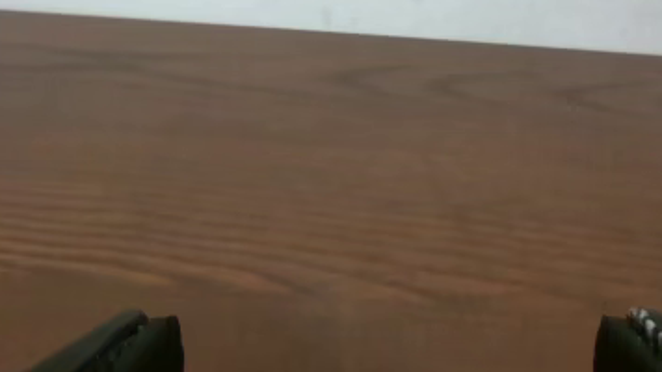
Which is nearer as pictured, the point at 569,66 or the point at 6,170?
the point at 6,170

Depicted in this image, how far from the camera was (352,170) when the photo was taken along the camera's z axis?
41.8cm

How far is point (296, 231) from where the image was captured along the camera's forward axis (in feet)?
1.21

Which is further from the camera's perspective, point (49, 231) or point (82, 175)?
point (82, 175)

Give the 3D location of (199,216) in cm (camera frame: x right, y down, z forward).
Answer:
(-7.8, 1.8, 38.0)

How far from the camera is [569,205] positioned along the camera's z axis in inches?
15.29

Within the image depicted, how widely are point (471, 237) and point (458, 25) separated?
299 millimetres

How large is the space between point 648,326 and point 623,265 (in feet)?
0.94

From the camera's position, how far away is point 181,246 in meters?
0.36

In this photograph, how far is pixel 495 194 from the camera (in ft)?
1.30

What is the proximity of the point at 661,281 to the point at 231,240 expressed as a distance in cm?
24.8

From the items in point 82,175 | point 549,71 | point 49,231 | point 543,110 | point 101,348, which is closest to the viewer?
point 101,348

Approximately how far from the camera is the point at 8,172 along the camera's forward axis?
41.4 centimetres

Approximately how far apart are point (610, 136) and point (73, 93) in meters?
0.43

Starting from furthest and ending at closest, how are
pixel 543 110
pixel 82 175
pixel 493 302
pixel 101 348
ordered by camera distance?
1. pixel 543 110
2. pixel 82 175
3. pixel 493 302
4. pixel 101 348

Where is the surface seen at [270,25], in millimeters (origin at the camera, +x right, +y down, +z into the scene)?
(-60, -164, 614)

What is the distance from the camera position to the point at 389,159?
0.43m

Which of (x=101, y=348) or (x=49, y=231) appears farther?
(x=49, y=231)

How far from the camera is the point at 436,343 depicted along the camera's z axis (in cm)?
30.2

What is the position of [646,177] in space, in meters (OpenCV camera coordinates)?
(0.226, -0.005, 0.414)

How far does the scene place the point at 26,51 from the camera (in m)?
0.56

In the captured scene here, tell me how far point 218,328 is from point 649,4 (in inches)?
19.79

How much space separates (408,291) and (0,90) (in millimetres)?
372
